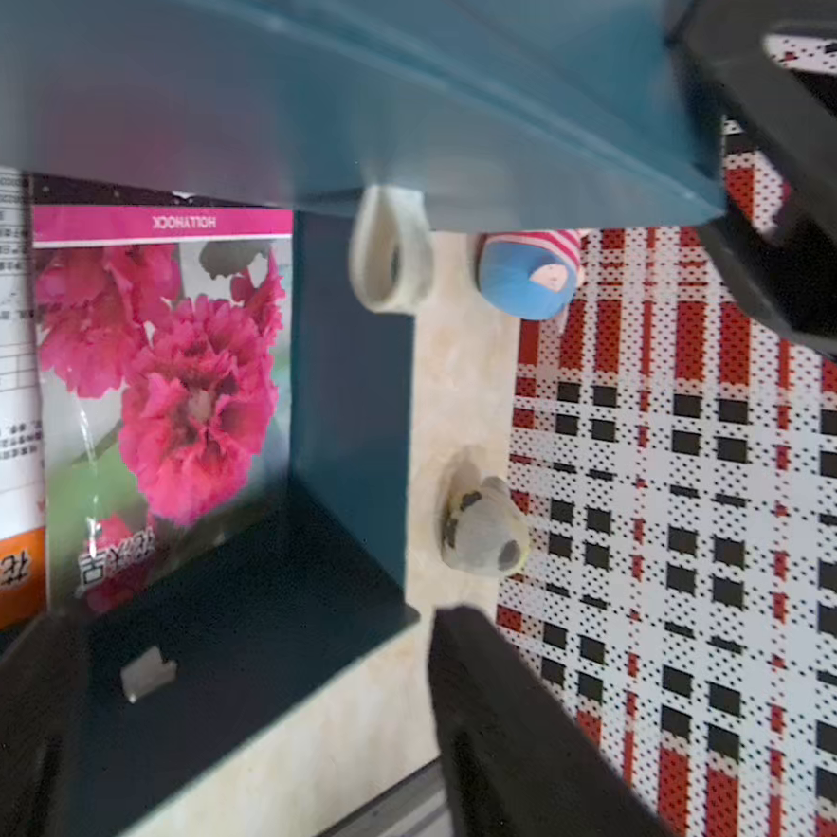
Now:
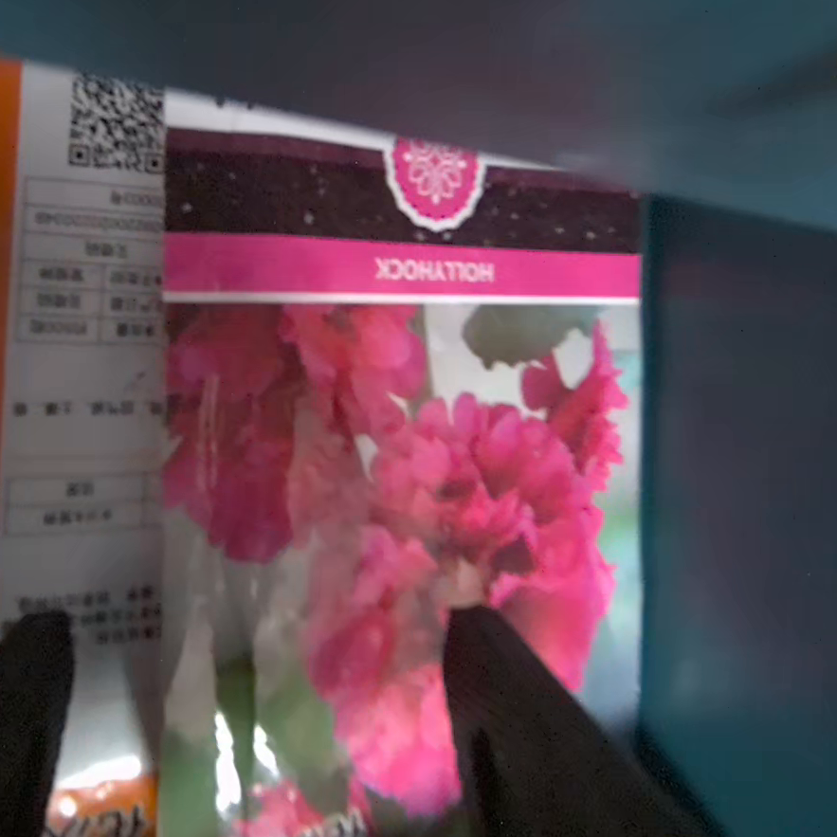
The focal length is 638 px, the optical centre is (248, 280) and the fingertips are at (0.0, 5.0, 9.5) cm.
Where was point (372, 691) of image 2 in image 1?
[156, 464]
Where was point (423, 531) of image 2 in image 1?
[180, 374]
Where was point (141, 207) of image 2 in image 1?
[12, 187]
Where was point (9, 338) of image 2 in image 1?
out of view
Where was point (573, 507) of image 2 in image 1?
[257, 355]
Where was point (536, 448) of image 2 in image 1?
[238, 323]
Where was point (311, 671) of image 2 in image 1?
[123, 457]
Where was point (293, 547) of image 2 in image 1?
[113, 388]
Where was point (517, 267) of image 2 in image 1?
[228, 218]
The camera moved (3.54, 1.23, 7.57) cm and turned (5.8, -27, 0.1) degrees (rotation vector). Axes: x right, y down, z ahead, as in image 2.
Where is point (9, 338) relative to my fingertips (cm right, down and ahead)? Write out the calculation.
Same point in image 1: out of view, so can't triangulate
Depth ≈ 11.3 cm
Right of the camera = (x − centre x) × depth ÷ focal length = (9 − 248) × 11.3 ÷ 638 = -4.2 cm
Down from the camera = (y − centre y) × depth ÷ focal length = (338 − 280) × 11.3 ÷ 638 = 1.0 cm
From the fingertips = (right, down, depth) − fingertips = (-4.2, 1.0, 11.3) − (0.0, 5.0, 9.5) = (-4.2, -4.0, 1.8) cm
Would closing now pinch that exact spot? no
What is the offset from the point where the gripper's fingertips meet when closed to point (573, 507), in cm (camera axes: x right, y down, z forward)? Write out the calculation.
Same point in image 1: (257, 355)
Lens distortion: small, but non-square pixels can throw off triangulation
Depth ≈ 13.3 cm
Right of the camera ≈ 6.8 cm
Down from the camera ≈ 4.4 cm
From the fingertips = (right, down, depth) − fingertips = (6.8, 4.4, 13.3) − (0.0, 5.0, 9.5) = (6.8, -0.6, 3.8) cm
Would closing now pinch that exact spot? no
